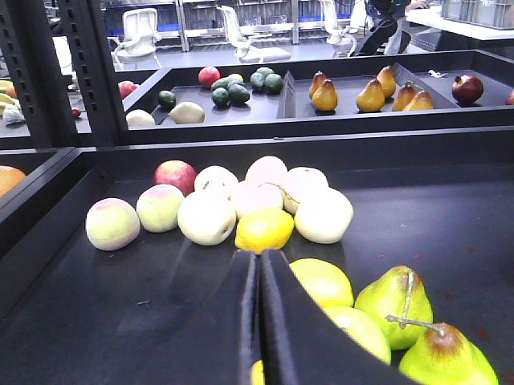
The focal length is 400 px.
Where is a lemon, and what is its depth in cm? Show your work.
Pixel: (267, 228)
Edges: (236, 230), (291, 230)
Apparent span = 291 - 236 = 55 px
Physical span ≈ 7.8 cm
Depth = focal length · physical span / apparent span = 400 · 7.8 / 55 = 56.7 cm
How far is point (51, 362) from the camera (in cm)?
43.0
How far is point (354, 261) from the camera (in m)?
0.545
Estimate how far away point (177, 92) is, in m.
1.477
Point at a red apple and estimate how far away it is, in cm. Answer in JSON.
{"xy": [468, 87], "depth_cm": 108.4}
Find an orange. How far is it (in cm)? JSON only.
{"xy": [11, 176], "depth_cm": 70.4}
